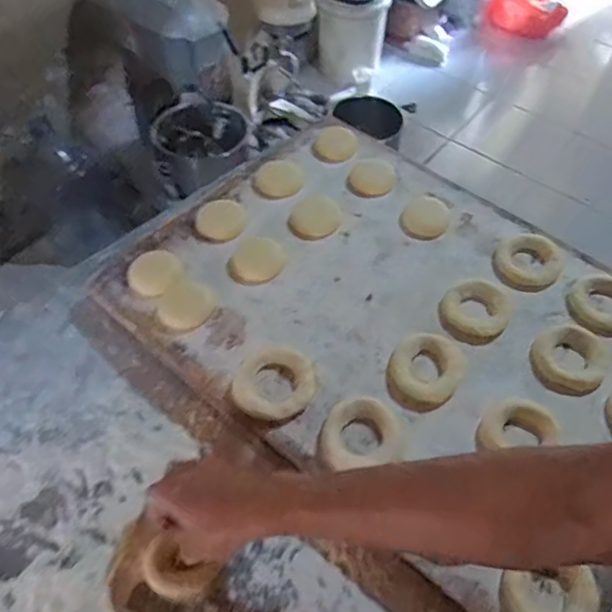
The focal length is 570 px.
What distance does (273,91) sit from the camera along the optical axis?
215.2 centimetres

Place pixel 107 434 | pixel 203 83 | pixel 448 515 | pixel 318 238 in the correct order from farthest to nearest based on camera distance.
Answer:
pixel 203 83 → pixel 318 238 → pixel 107 434 → pixel 448 515

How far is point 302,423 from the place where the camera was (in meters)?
0.546

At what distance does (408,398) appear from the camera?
1.843 feet

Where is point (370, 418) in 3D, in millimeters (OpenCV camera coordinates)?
(62, 108, 546)

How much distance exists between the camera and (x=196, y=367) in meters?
0.598

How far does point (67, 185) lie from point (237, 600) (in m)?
1.627

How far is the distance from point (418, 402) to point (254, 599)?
0.751 ft

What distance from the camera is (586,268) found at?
649 mm

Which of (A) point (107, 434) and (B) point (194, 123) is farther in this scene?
(B) point (194, 123)

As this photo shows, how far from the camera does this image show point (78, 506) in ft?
1.822

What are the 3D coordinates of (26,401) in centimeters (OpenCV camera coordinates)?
(-28.8, 9.9, 62.2)

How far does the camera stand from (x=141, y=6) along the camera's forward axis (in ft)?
5.095

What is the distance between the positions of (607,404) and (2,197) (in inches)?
70.33

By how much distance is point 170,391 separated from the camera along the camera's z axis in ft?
2.058

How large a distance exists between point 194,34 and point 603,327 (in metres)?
1.344

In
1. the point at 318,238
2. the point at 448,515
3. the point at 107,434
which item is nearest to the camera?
the point at 448,515

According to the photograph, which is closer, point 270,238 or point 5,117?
point 270,238

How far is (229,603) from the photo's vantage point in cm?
50.2

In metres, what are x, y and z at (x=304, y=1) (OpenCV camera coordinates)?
(-0.001, -0.970, 1.837)

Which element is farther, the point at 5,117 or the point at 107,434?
the point at 5,117

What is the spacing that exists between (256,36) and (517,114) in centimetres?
116.6

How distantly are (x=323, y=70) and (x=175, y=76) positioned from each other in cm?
106.9
